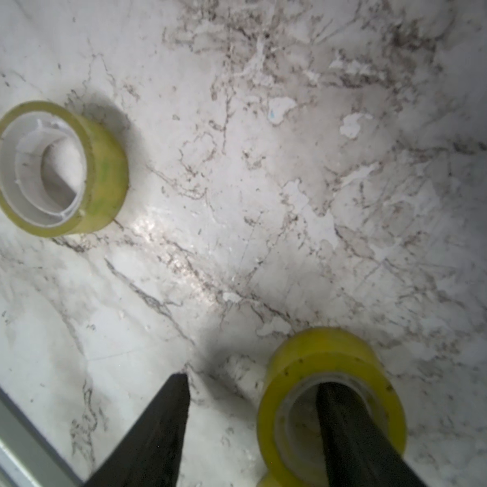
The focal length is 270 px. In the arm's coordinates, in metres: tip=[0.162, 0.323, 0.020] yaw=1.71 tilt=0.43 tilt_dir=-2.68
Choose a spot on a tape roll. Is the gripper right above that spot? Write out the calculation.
Tape roll: pixel (80, 208)
Going straight down, the gripper lands at: (256, 393)
Gap right in the image: about -0.058 m
Gap up in the image: about 0.060 m
Image right, in the arm's axes = (cos(yaw), sin(yaw)) = (cos(1.71), sin(1.71)) = (-0.139, 0.990)
Image up, in the arm's axes = (-sin(yaw), cos(yaw)) = (-0.990, -0.139)
Move = gap right * image right + gap up * image up = -0.058 * (-0.139, 0.990) + 0.060 * (-0.990, -0.139) = (-0.051, -0.066) m
Target = tip + move = (0.162, 0.323) + (-0.051, -0.066) = (0.111, 0.257) m
Distance to move = sqrt((-0.051)^2 + (-0.066)^2) = 0.083 m
Lined up (within 0.02 m)? 0.083 >= 0.02, so no
